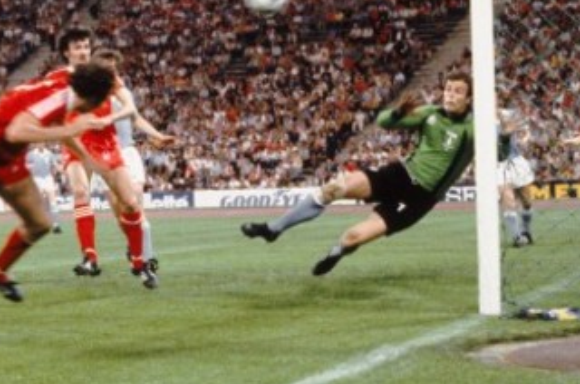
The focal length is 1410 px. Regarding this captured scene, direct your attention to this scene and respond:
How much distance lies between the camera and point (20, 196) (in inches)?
394

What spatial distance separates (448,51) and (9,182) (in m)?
30.3

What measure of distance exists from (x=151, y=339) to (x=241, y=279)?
14.8 feet

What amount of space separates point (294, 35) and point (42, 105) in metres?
32.2

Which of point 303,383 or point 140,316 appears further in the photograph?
point 140,316

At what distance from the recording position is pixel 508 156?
56.4 ft

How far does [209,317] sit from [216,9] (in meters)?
33.8

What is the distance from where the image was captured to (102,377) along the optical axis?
296 inches

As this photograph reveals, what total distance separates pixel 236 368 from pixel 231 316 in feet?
9.00

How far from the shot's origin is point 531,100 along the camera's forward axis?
109 feet

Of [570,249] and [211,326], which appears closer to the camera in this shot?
[211,326]

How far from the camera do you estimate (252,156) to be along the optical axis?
1496 inches

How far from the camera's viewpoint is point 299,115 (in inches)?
1521

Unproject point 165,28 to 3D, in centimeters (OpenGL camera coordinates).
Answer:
(-384, 508, -4330)

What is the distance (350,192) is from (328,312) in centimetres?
125

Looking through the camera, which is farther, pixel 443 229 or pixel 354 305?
pixel 443 229

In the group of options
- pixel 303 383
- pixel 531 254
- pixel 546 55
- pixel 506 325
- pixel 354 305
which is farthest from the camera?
pixel 546 55

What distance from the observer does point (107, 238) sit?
2232 cm

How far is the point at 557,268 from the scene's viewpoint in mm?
14017

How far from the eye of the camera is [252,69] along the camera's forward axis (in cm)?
4065

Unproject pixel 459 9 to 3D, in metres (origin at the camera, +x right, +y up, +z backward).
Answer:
(4.84, 5.20, -40.29)

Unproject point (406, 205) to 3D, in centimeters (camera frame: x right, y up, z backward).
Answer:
(95, -11, -1152)

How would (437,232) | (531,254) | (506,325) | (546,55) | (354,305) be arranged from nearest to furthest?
(506,325), (354,305), (531,254), (437,232), (546,55)
